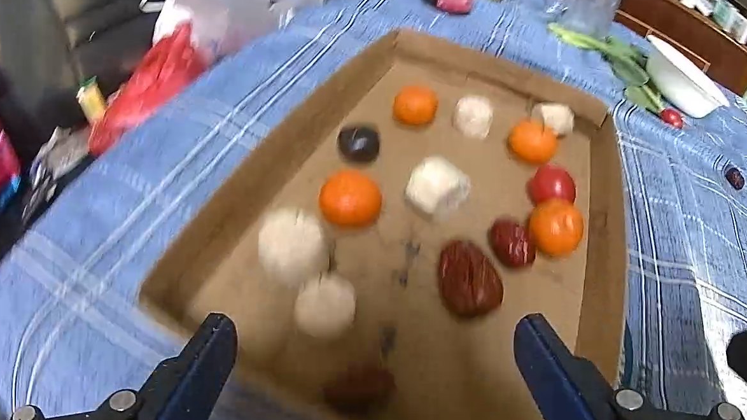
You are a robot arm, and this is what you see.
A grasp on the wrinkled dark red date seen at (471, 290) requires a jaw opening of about 0.03 meters.
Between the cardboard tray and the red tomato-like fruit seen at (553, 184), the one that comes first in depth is the cardboard tray.
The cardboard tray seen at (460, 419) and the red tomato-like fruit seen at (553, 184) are 0.15 meters apart.
